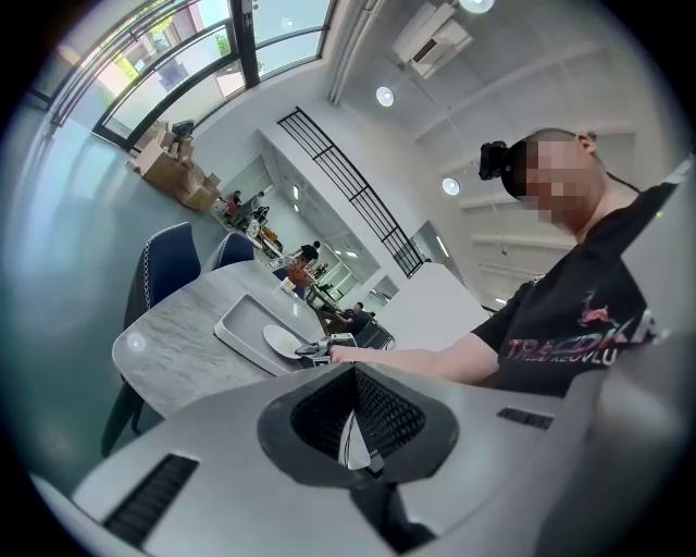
Along the viewing direction, how far away is point x=491, y=247?
a) 4.45 m
b) 1.49 m
c) 7.69 m
d) 2.57 m
Answer:
a)
Point x=218, y=149 is how far from point x=397, y=202?
a) 8.84 m
b) 4.87 m
c) 16.07 m
Answer:
b)
Please report the distance between the lens and point x=227, y=344.
a) 0.32 m
b) 0.16 m
Answer:
a)
Point x=226, y=158 or point x=439, y=238, which one's closer?
a) point x=439, y=238
b) point x=226, y=158
Answer:
b)
Depth of point x=397, y=202 from the viewer?
a) 1.00 m
b) 2.11 m
c) 4.44 m
Answer:
c)
